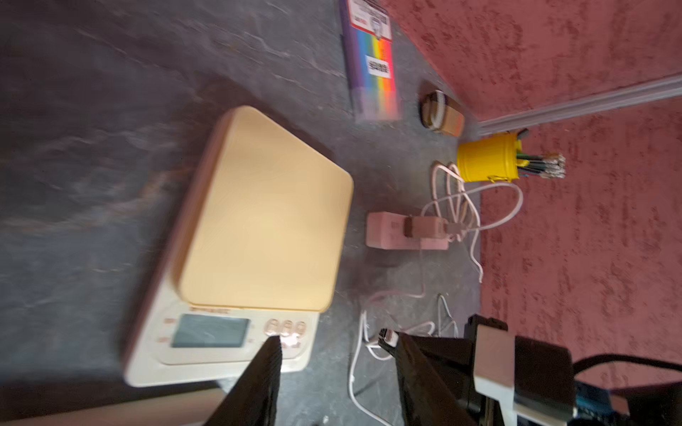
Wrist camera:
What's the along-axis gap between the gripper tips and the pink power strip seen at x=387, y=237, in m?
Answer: 0.193 m
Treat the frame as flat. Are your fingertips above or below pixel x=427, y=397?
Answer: above
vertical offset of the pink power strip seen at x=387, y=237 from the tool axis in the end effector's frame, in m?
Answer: 0.076 m down
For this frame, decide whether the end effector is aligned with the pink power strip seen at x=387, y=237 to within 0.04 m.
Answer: no
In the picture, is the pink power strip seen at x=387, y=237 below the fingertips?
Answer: no
